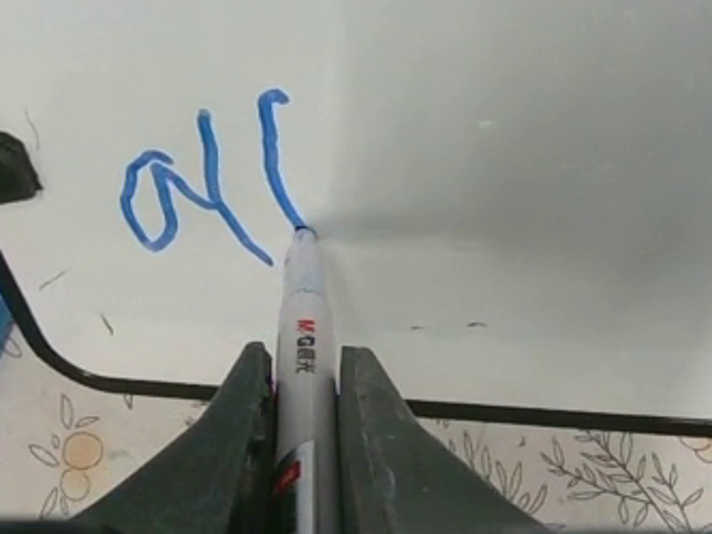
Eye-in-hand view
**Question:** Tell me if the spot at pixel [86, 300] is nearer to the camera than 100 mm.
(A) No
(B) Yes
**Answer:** (A)

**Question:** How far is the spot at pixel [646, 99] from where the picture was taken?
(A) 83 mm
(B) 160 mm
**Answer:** (B)

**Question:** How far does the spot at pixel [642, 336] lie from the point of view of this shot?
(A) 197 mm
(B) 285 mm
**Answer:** (A)

